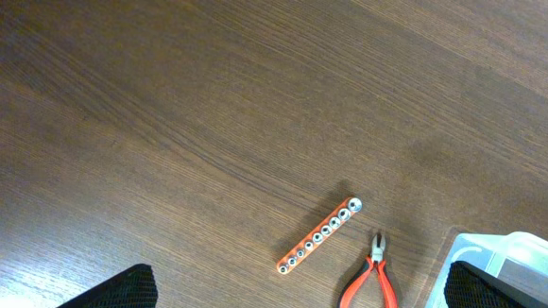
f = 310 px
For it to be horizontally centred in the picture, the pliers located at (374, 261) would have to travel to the left.
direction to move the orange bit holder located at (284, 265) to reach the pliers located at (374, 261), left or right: right
